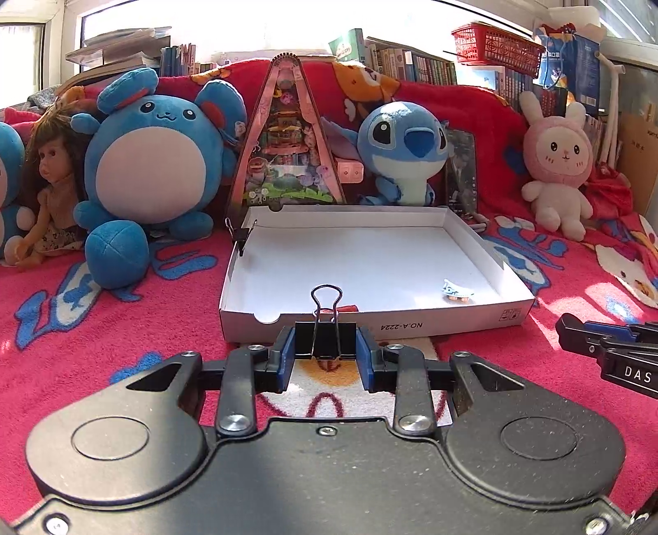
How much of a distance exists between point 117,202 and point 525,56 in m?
0.819

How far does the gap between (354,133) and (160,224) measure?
31.2 centimetres

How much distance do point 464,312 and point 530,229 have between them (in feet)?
1.222

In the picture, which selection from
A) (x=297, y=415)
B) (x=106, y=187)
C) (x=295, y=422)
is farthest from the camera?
(x=106, y=187)

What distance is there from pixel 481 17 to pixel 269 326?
0.864m

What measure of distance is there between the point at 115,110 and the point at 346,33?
421 millimetres

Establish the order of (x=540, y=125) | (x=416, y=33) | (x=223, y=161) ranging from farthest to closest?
(x=416, y=33), (x=540, y=125), (x=223, y=161)

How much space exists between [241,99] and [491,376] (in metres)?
0.414

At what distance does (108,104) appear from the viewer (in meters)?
0.277

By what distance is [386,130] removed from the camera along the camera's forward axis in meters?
0.397

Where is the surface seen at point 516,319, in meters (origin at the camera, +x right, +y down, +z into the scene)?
(0.195, 0.063, 0.268)

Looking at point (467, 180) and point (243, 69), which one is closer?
point (243, 69)

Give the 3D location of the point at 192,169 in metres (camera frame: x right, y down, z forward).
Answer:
(-0.168, -0.112, 0.347)

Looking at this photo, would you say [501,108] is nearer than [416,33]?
Yes

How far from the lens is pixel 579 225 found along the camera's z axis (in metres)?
0.451

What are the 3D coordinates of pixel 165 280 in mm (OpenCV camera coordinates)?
(-176, 23, 301)

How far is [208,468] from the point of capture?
0.146 feet

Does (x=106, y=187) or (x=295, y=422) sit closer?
(x=295, y=422)

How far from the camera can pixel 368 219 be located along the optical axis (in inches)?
17.17

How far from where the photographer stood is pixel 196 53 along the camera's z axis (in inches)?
15.25

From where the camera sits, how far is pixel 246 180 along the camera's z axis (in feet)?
1.346

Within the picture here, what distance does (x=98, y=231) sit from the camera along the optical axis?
0.261 m

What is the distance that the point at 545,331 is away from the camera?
26.4 centimetres
